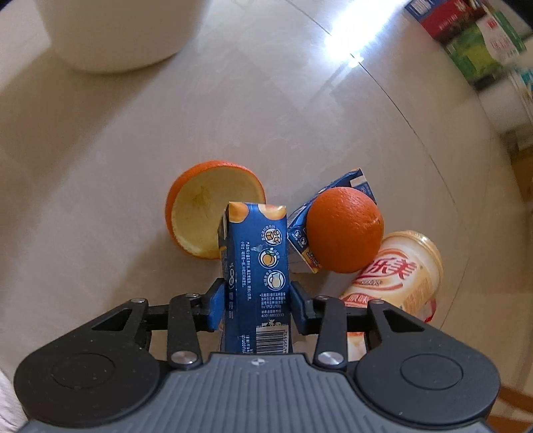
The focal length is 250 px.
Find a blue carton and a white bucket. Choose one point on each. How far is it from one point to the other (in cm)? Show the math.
Blue carton: pixel (252, 232), depth ~ 12.0 cm
White bucket: pixel (137, 38), depth ~ 16.0 cm
Offset across the image ~ 21.6 cm
Depth offset = 16.0 - 12.0 = 4.0 cm
Distance = sqrt(offset across the image**2 + depth offset**2) = sqrt(21.6**2 + 4.0**2) = 22.0 cm
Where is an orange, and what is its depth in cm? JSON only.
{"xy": [345, 224], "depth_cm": 17.5}
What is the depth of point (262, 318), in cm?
11.4
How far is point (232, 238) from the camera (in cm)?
11.9
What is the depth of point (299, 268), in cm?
21.1
